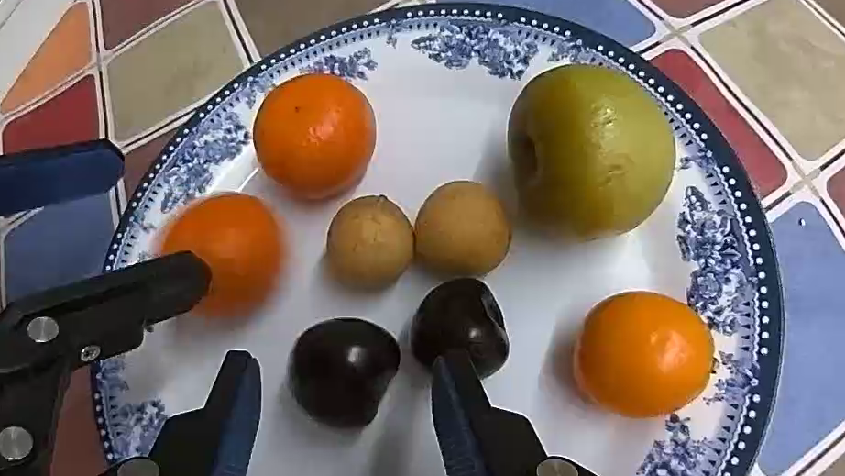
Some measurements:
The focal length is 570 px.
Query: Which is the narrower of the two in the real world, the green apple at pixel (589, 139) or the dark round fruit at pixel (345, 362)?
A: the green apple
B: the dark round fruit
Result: B
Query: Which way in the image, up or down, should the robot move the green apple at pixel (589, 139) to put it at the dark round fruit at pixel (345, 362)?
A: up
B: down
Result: B
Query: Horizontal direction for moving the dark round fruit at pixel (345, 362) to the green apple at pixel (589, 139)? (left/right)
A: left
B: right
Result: B
